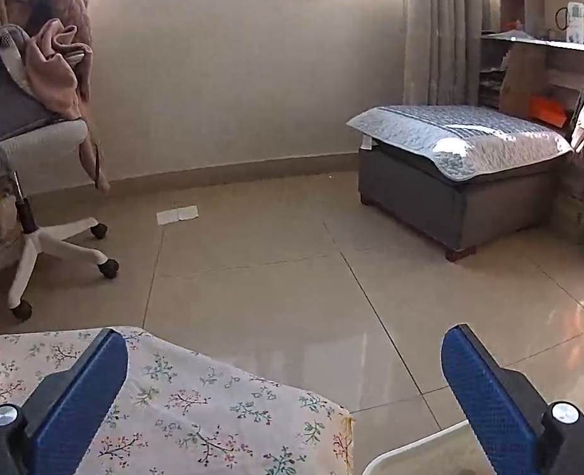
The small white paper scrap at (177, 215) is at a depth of 153 cm.
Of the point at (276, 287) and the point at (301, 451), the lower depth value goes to the point at (301, 451).
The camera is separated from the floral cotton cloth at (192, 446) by 37 cm.
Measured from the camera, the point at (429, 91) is 153 cm away.
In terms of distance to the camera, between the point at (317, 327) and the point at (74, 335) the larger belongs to the point at (317, 327).
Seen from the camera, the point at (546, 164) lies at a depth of 112 cm.
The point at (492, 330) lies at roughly 85 cm from the camera.
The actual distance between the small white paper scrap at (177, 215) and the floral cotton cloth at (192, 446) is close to 126 cm.
